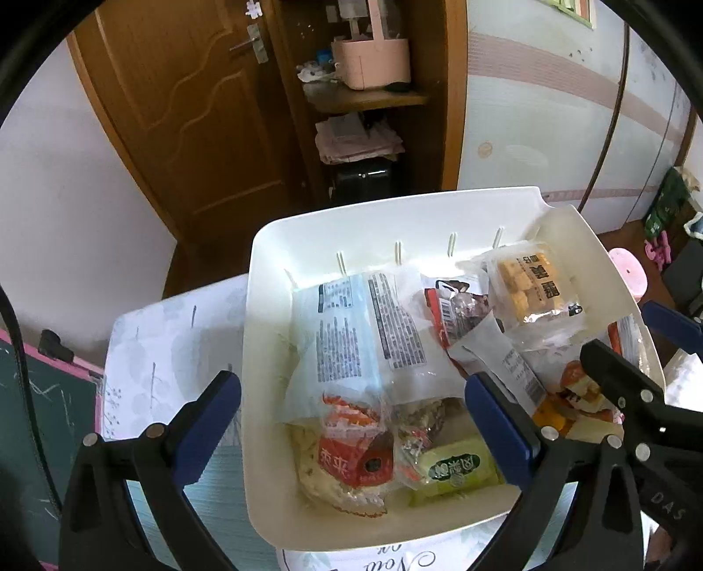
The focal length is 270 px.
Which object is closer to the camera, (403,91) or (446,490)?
(446,490)

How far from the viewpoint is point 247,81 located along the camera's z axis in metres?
0.770

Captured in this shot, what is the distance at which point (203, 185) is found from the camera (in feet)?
3.668

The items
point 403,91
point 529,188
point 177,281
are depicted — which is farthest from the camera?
point 177,281

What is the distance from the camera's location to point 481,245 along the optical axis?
0.271 m

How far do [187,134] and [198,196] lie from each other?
13.80 inches

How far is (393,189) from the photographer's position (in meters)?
0.933

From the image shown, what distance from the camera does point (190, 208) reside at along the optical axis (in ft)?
3.946

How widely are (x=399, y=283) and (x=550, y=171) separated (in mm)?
898

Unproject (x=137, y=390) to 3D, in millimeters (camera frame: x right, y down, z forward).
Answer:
(-264, 115, 244)

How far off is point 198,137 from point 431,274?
1.207m

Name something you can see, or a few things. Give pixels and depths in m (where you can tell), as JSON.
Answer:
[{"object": "pale printed cloth", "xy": [176, 343], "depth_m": 0.274}, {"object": "small green packet", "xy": [457, 468], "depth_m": 0.148}, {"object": "white plastic bin", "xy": [308, 246], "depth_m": 0.247}, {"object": "red-labelled clear packet", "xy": [352, 461]}]

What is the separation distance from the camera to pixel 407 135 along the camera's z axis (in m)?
0.745

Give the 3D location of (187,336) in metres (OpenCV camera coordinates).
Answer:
(-0.191, 0.046, 0.276)

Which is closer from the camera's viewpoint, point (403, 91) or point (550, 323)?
point (550, 323)

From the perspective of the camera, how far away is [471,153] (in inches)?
23.65

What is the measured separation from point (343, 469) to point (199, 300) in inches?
10.70

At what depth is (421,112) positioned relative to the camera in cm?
58.8
